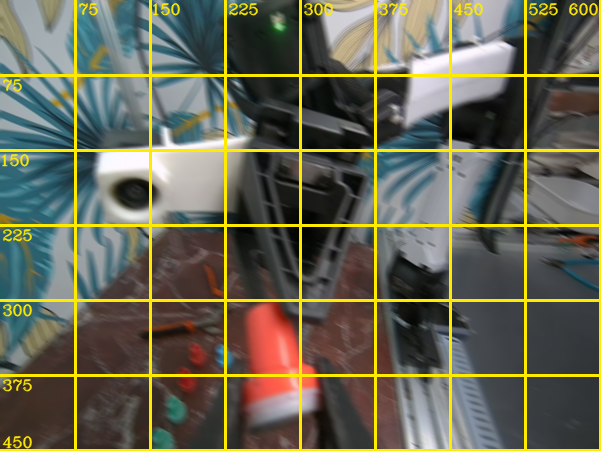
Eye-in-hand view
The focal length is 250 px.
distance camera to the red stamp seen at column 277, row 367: 79 mm.
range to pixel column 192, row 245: 786 mm.
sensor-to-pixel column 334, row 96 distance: 210 mm.
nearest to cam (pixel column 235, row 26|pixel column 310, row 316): Pixel column 310, row 316.
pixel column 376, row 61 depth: 594 mm.
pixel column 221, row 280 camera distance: 657 mm.
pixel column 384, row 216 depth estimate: 800 mm.
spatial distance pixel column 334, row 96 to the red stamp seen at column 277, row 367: 196 mm.
